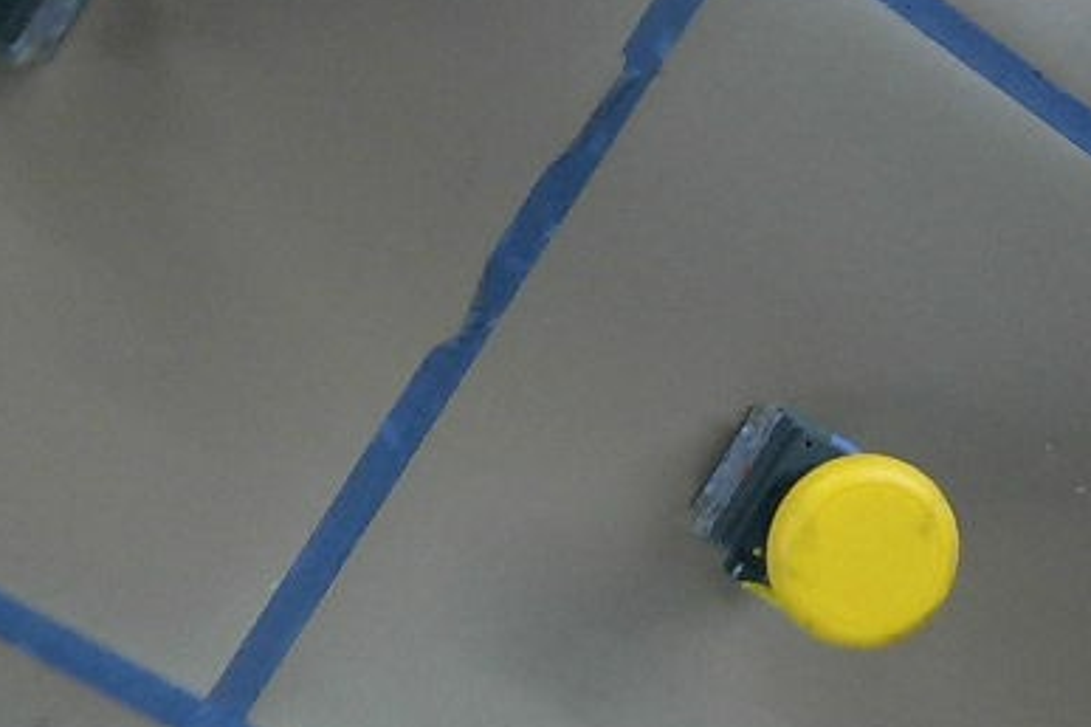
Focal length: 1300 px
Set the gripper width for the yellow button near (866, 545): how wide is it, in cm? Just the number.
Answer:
3.9
